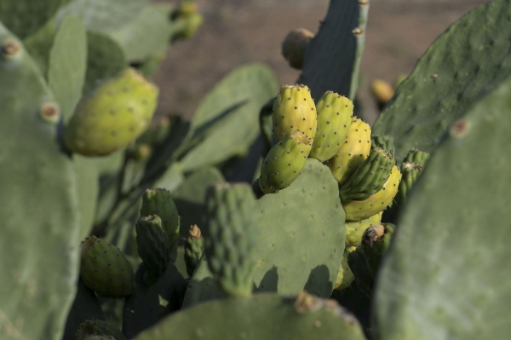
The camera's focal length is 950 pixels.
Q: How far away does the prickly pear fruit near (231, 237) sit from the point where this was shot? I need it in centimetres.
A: 65.3cm, roughly.
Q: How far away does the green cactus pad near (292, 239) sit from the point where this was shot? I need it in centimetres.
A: 81.9cm, roughly.
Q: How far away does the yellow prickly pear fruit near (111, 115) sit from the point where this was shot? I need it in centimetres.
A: 63.4cm, roughly.
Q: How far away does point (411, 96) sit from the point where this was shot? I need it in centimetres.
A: 105.5cm, roughly.
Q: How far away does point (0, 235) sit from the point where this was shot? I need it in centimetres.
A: 66.4cm, roughly.
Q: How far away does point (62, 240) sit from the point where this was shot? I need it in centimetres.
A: 65.5cm, roughly.
